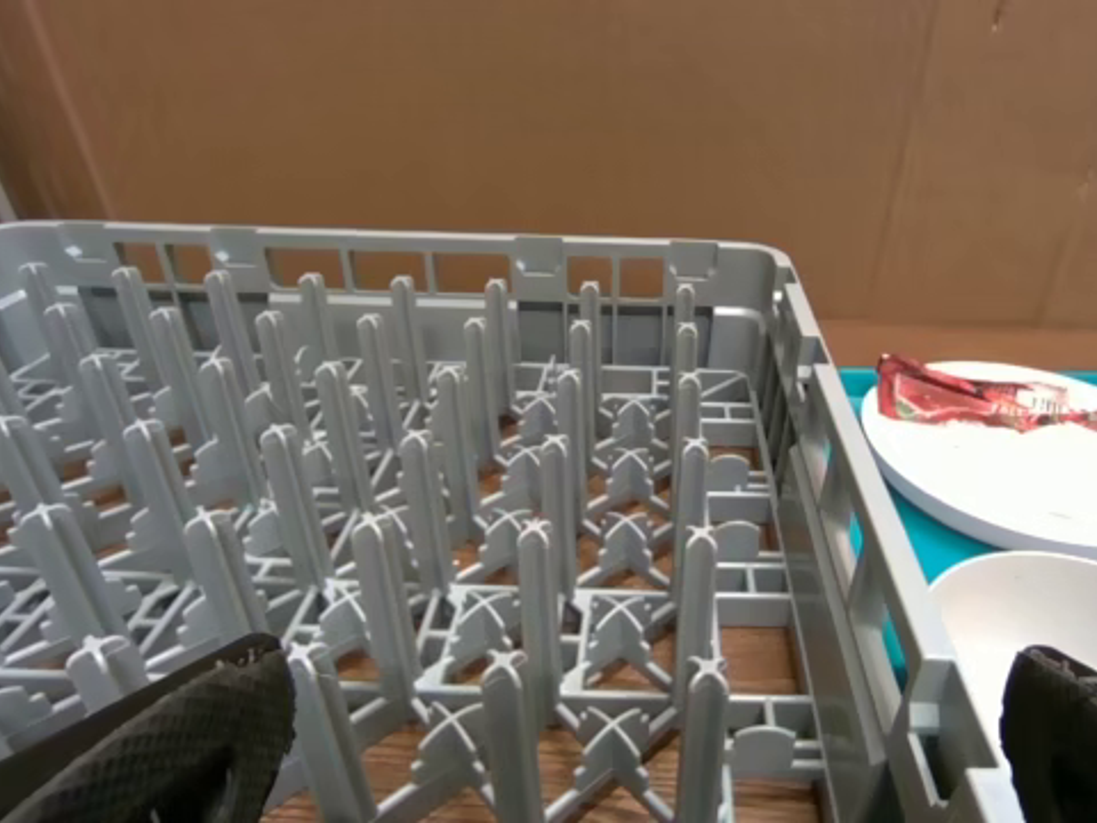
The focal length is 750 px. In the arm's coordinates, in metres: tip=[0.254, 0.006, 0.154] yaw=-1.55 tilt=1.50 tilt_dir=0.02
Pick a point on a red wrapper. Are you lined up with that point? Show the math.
Red wrapper: at (926, 396)
Spot straight below the gripper: below the image
Error right in the image ≈ 0.170 m
Error up in the image ≈ 0.329 m
Image right, in the arm's axes = (cos(yaw), sin(yaw)) = (cos(-1.55), sin(-1.55)) = (0.021, -1.000)
Image up, in the arm's axes = (-sin(yaw), cos(yaw)) = (1.000, 0.021)
Move = error right × image right + error up × image up = 0.170 × (0.021, -1.000) + 0.329 × (1.000, 0.021) = (0.333, -0.163) m
Goal = tip + move = (0.254, 0.006) + (0.333, -0.163) = (0.587, -0.157) m
Distance to move = √(0.333² + (-0.163)²) = 0.371 m
Lined up (within 0.02 m)? 0.371 ≥ 0.02, so no
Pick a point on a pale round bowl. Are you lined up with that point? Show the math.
Pale round bowl: at (1022, 597)
Spot straight below the gripper: below the image
Error right in the image ≈ 0.153 m
Error up in the image ≈ 0.154 m
Image right, in the arm's axes = (cos(yaw), sin(yaw)) = (cos(-1.55), sin(-1.55)) = (0.021, -1.000)
Image up, in the arm's axes = (-sin(yaw), cos(yaw)) = (1.000, 0.021)
Move = error right × image right + error up × image up = 0.153 × (0.021, -1.000) + 0.154 × (1.000, 0.021) = (0.157, -0.150) m
Goal = tip + move = (0.254, 0.006) + (0.157, -0.150) = (0.411, -0.144) m
Distance to move = √(0.157² + (-0.150)²) = 0.217 m
Lined up (within 0.02 m)? 0.217 ≥ 0.02, so no
